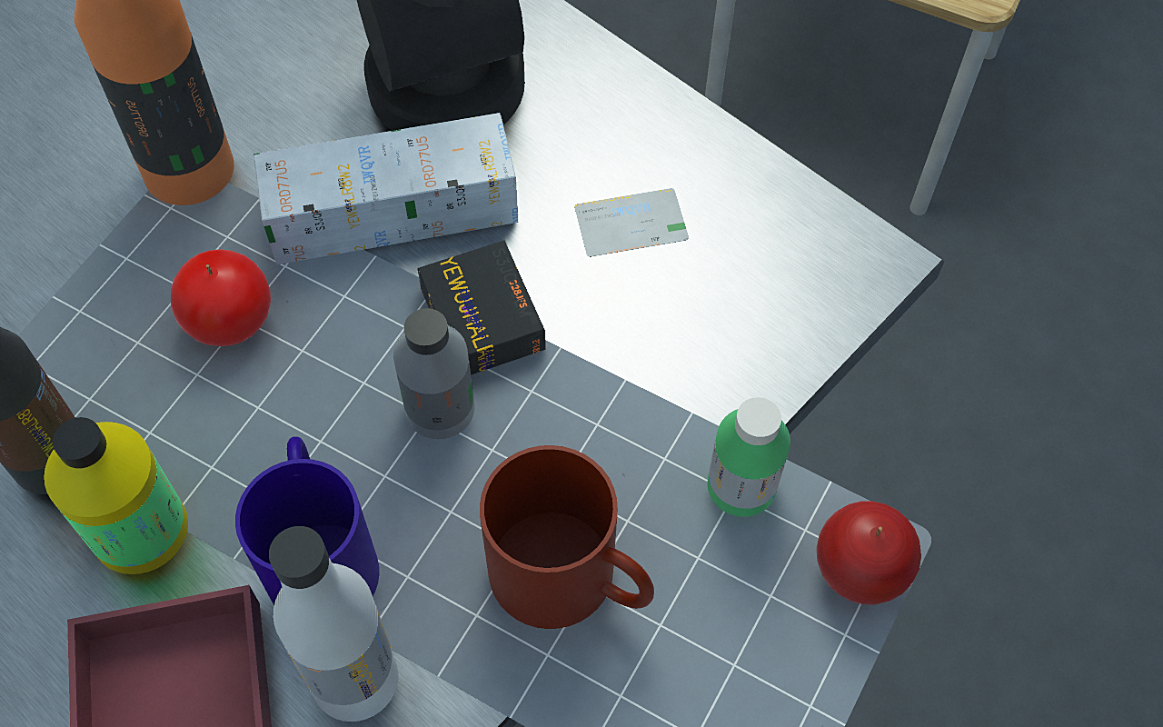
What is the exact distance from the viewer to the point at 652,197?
1.154 metres

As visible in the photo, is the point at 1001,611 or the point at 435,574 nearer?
the point at 435,574

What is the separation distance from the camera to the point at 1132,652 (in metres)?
1.929

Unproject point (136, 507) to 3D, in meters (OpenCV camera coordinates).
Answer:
(-0.294, 0.095, 0.914)

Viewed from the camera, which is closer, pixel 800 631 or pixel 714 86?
pixel 800 631

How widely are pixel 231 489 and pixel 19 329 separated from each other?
0.230 meters

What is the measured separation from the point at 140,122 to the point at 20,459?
0.893 feet

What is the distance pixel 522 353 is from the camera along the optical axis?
3.516 ft

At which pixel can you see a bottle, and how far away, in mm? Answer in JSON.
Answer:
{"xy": [749, 458], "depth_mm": 941}

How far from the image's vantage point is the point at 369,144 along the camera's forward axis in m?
1.101

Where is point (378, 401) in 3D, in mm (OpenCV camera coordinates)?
(-155, 29, 1057)

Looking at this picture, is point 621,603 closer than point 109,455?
No

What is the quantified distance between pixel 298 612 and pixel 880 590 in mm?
392

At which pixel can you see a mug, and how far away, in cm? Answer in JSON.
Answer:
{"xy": [554, 530], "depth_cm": 100.1}

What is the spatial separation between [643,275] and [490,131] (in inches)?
6.66

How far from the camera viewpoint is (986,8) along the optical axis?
1.907 meters

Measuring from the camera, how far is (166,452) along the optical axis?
40.74 inches

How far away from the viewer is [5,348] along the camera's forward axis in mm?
894

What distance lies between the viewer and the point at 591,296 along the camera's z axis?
110.6cm
